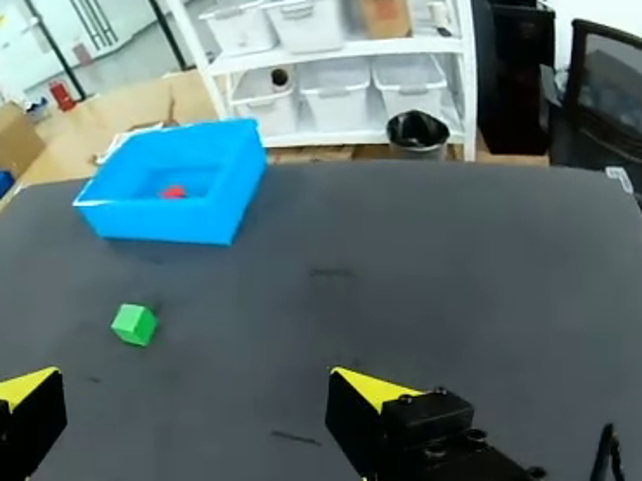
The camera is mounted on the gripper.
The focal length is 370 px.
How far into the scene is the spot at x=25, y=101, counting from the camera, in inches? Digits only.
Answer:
128.5
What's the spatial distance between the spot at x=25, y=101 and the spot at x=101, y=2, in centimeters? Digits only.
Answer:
184.5
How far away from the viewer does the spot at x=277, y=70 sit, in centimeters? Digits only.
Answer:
136.3
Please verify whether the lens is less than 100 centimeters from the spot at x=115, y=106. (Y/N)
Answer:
N
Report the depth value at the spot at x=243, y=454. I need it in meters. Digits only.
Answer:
0.245
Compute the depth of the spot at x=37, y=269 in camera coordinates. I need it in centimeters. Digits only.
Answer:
43.1
